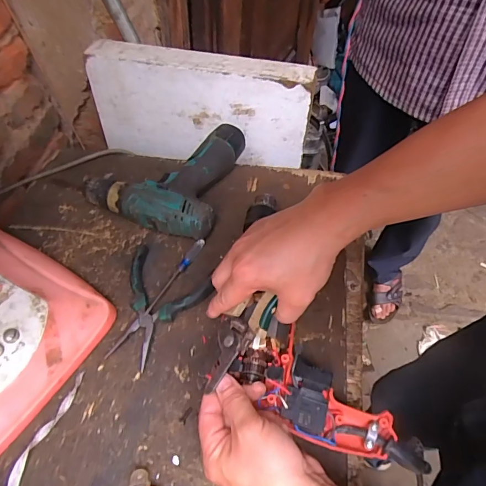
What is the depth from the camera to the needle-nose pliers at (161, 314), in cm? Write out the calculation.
Edge pixels: (204, 240), (105, 360)
Actual size across the view ≈ 18.6 cm
Size in the image = √((204 - 105)² + (360 - 240)²) = 156 px
Focal length ≈ 380 px
Depth = focal length × actual size / size in the image = 380 × 18.6 / 156 = 45.3 cm
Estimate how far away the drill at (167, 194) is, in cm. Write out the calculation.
Edge pixels: (87, 200), (244, 136)
Actual size across the view ≈ 24.8 cm
Size in the image = √((244 - 87)² + (200 - 136)²) = 170 px
Depth = focal length × actual size / size in the image = 380 × 24.8 / 170 = 55.4 cm
